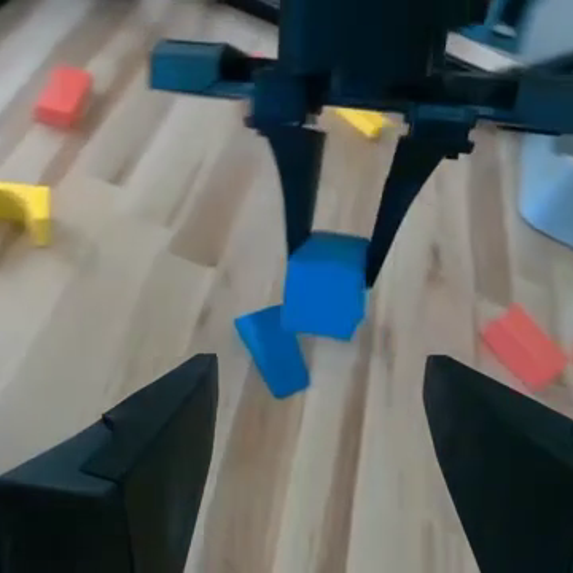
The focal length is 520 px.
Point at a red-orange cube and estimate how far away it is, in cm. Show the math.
Pixel: (59, 110)
Edge pixels: (44, 90), (85, 103)
Apparent size = √((85 − 44)² + (103 − 90)²) = 43 px
Real size ≈ 3.5 cm
Distance from the camera = focal length × real size ÷ apparent size = 520 × 3.5 ÷ 43 = 42.3 cm
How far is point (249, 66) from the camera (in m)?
0.240
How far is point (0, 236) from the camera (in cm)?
35.4
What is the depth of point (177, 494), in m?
0.076
